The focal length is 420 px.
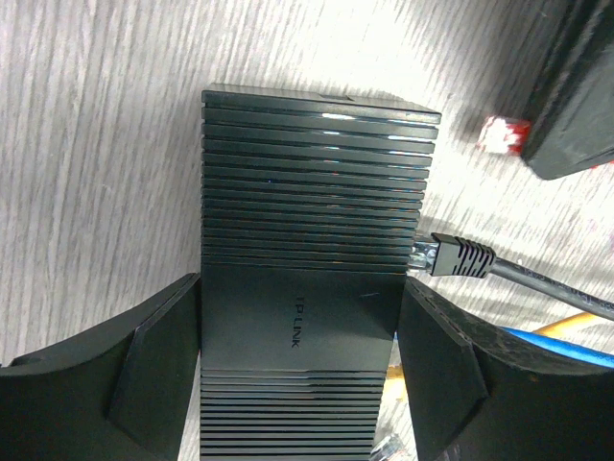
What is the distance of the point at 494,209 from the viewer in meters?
0.163

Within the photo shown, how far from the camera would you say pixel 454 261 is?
0.142 m

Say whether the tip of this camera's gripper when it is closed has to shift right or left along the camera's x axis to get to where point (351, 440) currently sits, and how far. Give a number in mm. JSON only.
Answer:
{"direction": "right", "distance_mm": 21}

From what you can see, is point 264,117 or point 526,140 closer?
point 264,117

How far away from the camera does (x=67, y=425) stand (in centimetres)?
6.2

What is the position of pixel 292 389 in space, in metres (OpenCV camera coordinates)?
(-0.005, 0.055, 0.144)

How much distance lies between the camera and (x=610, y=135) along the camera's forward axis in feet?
0.394

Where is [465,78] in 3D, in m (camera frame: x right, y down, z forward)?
(0.055, -0.052, 0.142)

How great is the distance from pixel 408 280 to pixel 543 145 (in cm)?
5.8

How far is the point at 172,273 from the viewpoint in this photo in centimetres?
15.2

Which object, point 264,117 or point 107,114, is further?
point 107,114

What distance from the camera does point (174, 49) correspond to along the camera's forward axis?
0.412 ft

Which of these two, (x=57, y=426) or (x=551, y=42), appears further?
(x=551, y=42)

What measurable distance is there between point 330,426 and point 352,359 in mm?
30

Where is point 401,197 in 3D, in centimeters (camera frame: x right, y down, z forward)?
(2.8, -1.0, 12.1)

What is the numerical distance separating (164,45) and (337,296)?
0.094 meters

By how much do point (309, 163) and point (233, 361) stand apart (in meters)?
0.071

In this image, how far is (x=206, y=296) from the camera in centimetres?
12.7

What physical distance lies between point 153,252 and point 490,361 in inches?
4.60

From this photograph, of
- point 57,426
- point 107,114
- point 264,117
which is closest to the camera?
point 57,426

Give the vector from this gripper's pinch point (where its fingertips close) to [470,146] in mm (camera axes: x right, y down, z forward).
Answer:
(64, -49, 3)

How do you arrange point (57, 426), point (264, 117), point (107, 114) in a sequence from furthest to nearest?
point (107, 114), point (264, 117), point (57, 426)

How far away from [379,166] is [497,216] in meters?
0.074

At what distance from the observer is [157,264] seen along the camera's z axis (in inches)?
5.91

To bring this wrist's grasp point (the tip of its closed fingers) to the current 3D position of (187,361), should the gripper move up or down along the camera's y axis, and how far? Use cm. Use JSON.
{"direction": "down", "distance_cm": 2.0}

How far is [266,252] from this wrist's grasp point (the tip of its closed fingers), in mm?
29

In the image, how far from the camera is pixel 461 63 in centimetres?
14.0
